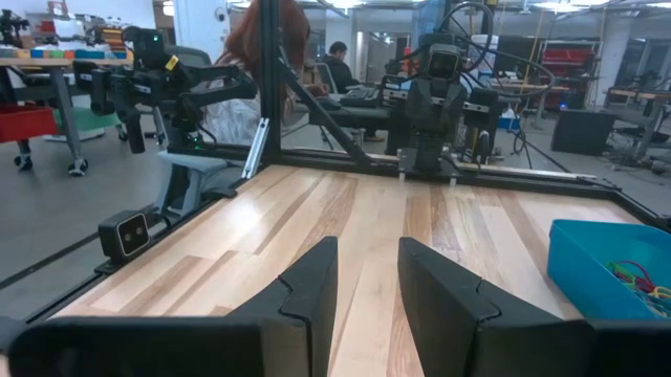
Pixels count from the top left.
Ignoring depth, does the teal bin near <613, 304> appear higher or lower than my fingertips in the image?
The teal bin near <613, 304> is lower in the image.

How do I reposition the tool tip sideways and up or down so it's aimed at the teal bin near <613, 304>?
Slide 243 mm right and 149 mm down.

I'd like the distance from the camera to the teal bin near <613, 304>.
It's roughly 307 mm from the lens.

